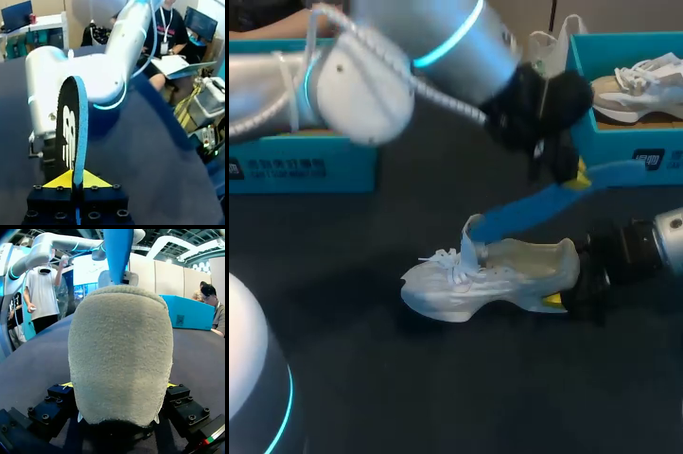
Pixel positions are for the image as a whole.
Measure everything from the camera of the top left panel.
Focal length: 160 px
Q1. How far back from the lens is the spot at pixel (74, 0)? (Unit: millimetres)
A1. Around 1491 mm.

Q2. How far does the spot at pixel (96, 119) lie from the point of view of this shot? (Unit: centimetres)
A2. Around 48.7 cm.

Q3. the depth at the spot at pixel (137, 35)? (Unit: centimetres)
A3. Around 37.3 cm.

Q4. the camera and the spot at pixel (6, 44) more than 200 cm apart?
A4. No.

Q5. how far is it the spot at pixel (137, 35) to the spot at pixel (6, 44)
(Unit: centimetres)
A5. Around 159.0 cm.

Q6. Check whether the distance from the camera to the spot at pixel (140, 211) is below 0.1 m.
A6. No.

